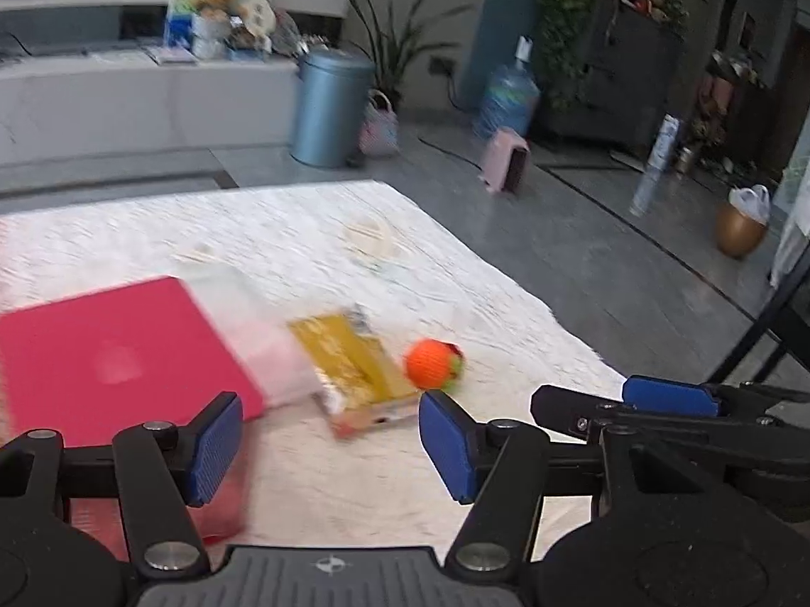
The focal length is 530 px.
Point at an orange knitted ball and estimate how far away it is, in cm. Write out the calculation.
Location: (431, 360)
Opposite edges: (404, 364), (462, 364)
Size in pixels = 462 - 404 = 58 px
Physical size: about 4.8 cm
Depth = focal length * physical size / size in pixels = 530 * 4.8 / 58 = 43.9 cm
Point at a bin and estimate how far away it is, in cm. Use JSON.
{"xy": [336, 79], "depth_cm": 165.7}
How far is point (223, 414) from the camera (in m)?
0.119
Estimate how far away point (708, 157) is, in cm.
371.9
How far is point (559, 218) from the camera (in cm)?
188.4
